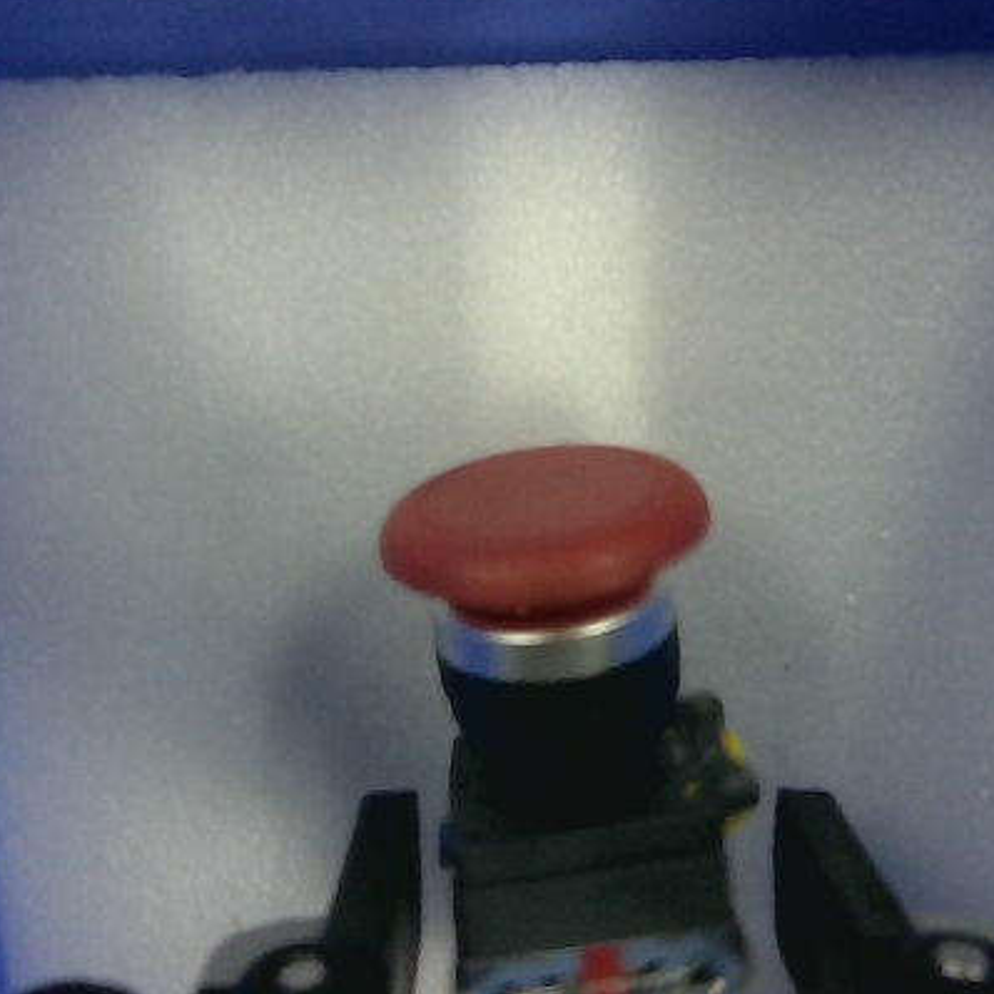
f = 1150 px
Q1. how much do i slide the jaws over and up or down so they're lined up on the red button at pixel (x=531, y=539)
Measure in meters.
A1. left 0.010, up 0.051

Q2. Could you estimate how far the red button at pixel (x=531, y=539) is from the camera in meters?
A2. 0.129

